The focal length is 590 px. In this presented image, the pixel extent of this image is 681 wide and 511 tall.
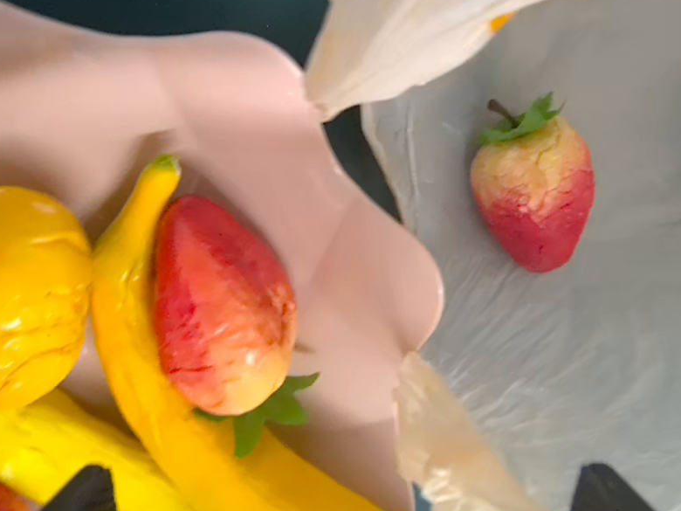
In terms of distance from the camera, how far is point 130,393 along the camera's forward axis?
22.5 centimetres

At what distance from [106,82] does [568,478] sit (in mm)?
281

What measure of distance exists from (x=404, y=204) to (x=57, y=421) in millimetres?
161

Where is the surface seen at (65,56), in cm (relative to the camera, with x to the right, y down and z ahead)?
(-8.5, -5.8, 17.7)

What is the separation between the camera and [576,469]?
1.041 ft

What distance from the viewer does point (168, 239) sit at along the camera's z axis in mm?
201

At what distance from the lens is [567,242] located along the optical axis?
26.9 centimetres

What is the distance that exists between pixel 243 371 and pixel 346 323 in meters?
0.05

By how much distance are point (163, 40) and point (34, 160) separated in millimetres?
71

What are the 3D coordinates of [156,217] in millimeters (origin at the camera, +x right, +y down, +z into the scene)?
(-66, -14, 212)

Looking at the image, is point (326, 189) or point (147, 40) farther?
point (326, 189)

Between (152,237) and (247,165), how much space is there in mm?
42

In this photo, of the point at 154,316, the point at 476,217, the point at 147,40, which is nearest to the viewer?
the point at 147,40

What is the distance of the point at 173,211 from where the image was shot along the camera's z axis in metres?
0.20

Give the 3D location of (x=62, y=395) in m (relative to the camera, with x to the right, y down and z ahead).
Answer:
(-0.107, 0.049, 0.235)

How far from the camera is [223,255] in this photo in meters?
0.20

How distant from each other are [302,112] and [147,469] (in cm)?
13.8

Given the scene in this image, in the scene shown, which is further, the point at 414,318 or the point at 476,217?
the point at 476,217

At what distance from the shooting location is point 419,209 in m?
0.28

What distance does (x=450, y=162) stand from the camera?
277 mm

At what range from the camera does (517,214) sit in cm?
25.6

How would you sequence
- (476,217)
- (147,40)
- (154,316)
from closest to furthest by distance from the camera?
(147,40) < (154,316) < (476,217)
